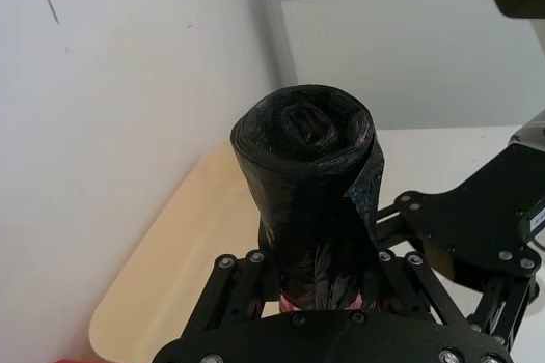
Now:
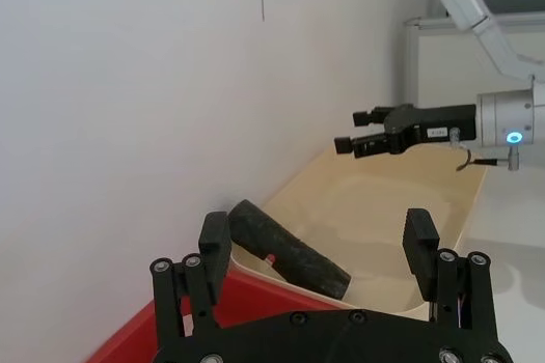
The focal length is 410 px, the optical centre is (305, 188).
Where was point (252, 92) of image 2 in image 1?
[67, 118]
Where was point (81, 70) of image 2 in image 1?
out of view
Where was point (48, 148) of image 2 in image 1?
out of view
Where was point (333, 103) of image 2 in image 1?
[194, 100]
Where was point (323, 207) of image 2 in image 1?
[211, 226]
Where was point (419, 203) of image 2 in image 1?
hidden
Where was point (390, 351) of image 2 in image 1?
on the gripper
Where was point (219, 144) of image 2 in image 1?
[32, 202]
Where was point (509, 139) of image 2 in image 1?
moved
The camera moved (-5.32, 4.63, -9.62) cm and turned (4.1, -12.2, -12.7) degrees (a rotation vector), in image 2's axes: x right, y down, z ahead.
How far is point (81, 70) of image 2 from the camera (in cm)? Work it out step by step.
Same point in image 1: out of view, so can't triangulate
Estimated depth ~ 32.0 cm
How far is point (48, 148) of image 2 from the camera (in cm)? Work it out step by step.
Same point in image 1: out of view, so can't triangulate
Estimated depth ~ 31.4 cm
